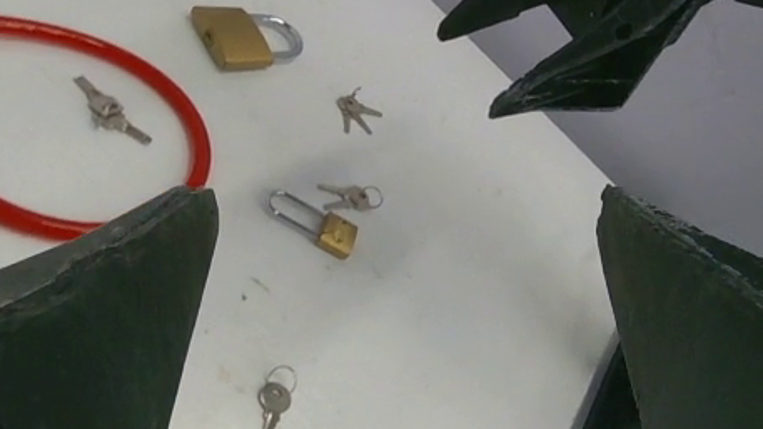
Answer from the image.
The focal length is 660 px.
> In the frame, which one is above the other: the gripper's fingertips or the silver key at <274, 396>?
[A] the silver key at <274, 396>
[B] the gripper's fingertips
B
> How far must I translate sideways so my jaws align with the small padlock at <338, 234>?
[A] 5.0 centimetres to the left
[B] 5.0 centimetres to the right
A
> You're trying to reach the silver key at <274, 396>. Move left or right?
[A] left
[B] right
A
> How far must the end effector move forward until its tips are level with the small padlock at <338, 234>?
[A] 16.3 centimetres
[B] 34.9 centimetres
A
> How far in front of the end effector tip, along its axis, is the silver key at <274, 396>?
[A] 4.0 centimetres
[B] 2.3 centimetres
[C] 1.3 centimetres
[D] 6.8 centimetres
A
